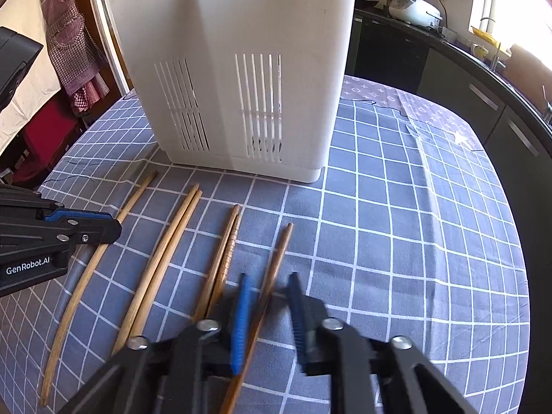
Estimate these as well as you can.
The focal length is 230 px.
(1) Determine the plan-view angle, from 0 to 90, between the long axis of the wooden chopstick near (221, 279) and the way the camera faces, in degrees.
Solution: 12
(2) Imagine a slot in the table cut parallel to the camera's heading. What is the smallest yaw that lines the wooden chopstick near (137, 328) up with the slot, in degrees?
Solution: 24
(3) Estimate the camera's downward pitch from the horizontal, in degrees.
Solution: 54
